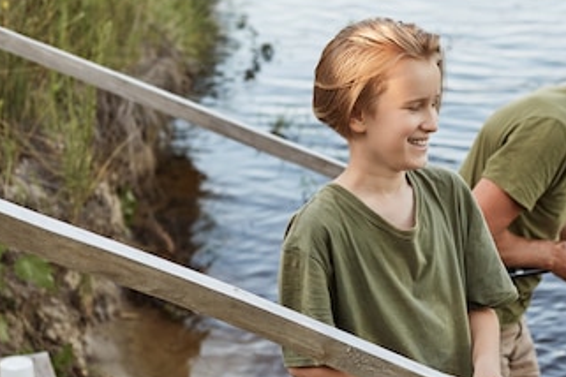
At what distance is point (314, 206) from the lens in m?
2.99

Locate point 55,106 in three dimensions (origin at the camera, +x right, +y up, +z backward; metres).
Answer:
(-1.01, 0.37, -6.82)

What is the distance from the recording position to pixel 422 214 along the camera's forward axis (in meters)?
3.06

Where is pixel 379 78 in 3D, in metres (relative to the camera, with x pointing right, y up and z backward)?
(0.19, 0.22, -2.99)

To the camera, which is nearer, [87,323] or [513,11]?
[87,323]

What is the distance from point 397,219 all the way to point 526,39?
9828 mm

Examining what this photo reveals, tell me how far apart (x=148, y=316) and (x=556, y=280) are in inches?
82.6

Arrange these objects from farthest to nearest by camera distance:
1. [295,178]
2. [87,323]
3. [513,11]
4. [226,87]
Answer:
[513,11]
[226,87]
[295,178]
[87,323]

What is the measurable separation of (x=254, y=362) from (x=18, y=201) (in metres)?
1.35

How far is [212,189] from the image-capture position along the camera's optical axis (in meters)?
9.24

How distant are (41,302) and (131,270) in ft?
12.0

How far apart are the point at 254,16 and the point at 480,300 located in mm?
11206

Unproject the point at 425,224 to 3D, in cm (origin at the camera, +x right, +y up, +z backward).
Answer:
(29, -7, -305)

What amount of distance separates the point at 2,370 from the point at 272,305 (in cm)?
204

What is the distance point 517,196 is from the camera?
3.89 m

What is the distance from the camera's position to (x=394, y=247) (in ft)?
9.81

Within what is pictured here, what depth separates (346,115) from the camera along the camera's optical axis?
303 centimetres

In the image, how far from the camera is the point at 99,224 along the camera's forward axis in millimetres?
6834

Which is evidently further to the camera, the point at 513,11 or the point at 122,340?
the point at 513,11

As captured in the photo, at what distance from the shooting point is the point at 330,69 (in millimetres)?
3037

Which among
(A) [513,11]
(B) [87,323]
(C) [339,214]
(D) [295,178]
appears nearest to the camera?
(C) [339,214]

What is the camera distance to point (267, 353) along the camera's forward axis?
6.84 metres

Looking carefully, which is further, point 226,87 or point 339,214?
point 226,87
